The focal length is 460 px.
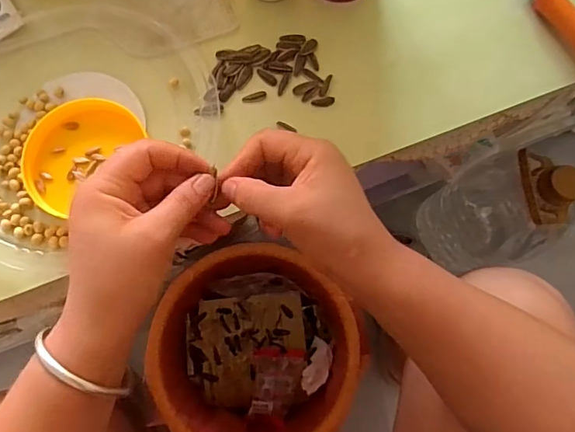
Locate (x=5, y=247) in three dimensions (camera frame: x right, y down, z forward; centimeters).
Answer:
(-21.9, 2.4, 35.0)

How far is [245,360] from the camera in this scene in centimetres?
62.1

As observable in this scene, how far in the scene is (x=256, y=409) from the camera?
61.3cm

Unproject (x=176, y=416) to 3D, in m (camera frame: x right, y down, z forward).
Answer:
(-0.129, 0.230, 0.547)

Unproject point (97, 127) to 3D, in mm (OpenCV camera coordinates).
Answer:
(-160, -74, 375)

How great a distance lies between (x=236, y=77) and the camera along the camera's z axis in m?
0.391

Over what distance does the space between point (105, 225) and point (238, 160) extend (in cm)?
9.4

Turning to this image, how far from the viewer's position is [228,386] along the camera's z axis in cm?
62.2

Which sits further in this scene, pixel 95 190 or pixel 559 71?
pixel 559 71

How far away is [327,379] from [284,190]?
16.91 inches

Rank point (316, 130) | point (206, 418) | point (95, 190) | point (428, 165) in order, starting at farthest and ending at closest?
point (428, 165) > point (206, 418) > point (316, 130) > point (95, 190)

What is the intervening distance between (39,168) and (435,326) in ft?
1.039

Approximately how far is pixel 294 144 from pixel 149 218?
103mm

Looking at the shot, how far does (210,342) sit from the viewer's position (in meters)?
0.629

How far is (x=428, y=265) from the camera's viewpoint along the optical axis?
299 millimetres

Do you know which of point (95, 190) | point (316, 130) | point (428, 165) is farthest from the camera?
point (428, 165)

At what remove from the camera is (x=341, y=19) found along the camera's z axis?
410 mm

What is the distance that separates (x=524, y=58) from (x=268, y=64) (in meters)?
0.222

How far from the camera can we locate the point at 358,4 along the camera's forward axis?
414 millimetres

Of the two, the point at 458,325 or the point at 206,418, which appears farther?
the point at 206,418

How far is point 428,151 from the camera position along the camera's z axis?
433 millimetres

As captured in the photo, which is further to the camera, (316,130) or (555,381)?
(316,130)

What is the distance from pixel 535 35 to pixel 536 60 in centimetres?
2.5
